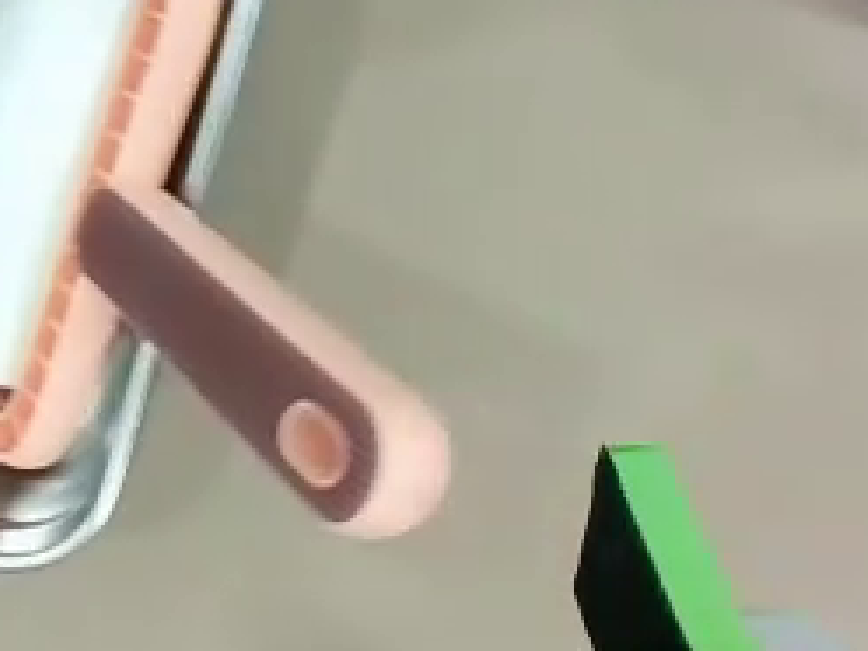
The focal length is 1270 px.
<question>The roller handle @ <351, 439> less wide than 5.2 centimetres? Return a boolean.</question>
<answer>true</answer>
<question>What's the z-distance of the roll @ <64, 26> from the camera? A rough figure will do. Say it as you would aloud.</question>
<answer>twenty-eight centimetres</answer>
